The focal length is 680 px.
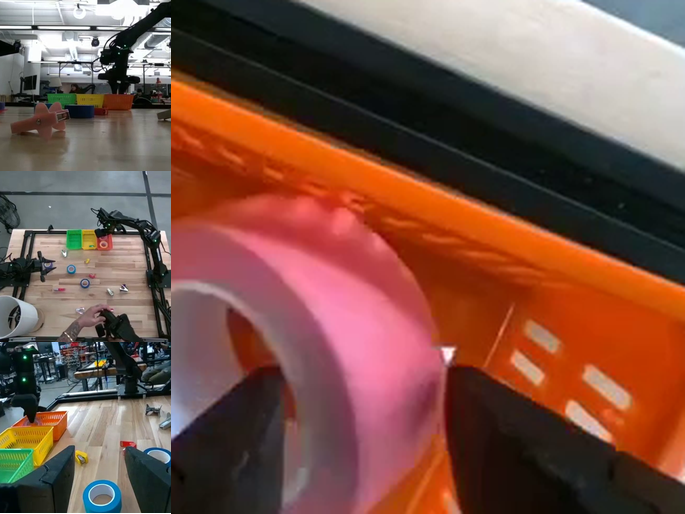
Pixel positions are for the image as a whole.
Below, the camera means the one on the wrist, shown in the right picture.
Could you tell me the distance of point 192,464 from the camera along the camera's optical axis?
68mm

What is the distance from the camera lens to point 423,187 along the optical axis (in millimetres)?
89

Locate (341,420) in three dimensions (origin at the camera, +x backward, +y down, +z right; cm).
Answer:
(-10.4, 2.5, -1.3)

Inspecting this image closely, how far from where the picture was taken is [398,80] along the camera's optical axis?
12.5 centimetres

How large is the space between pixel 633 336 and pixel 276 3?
0.08 meters

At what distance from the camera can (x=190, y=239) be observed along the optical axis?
10.7 centimetres

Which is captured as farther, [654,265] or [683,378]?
[654,265]

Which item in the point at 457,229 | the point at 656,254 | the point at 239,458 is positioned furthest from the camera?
the point at 656,254

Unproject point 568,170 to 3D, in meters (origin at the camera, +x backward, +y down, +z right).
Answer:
(-0.132, -0.016, 0.025)

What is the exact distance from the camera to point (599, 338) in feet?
0.39

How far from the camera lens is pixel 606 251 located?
13.6 centimetres

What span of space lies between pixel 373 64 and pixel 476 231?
4.8 centimetres

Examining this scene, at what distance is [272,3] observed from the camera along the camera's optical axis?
0.394ft

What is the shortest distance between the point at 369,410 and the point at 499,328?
2.04 inches

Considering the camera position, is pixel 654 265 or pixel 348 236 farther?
pixel 654 265

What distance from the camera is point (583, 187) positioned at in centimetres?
13.3
